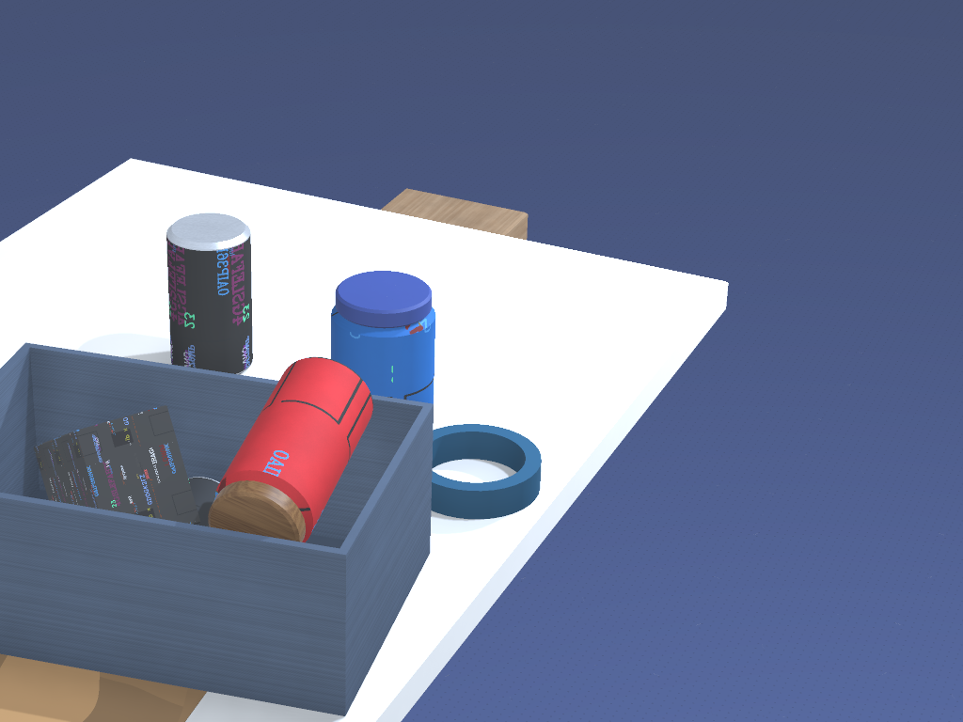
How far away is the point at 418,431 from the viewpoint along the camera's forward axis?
1489 mm

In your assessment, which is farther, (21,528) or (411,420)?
(411,420)

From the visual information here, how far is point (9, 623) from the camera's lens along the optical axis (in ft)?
4.725

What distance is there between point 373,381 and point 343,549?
329mm

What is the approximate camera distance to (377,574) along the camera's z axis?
143.5cm

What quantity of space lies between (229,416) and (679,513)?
177.1 cm

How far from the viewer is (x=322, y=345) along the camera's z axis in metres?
1.859

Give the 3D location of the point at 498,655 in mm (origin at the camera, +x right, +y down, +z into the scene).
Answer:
(23, 386, 2928)

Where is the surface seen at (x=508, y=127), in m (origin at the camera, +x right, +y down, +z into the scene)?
(0.055, -0.481, 4.600)

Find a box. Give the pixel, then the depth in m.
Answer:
(121, 468), 1.451 m

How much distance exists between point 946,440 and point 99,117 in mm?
1962

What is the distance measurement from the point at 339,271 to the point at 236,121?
8.695 ft

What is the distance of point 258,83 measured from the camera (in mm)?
4782

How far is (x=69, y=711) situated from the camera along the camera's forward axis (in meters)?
1.401

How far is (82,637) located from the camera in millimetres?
1430

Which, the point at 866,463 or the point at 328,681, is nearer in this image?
the point at 328,681

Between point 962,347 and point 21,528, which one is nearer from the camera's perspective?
point 21,528

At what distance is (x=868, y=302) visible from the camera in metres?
3.915
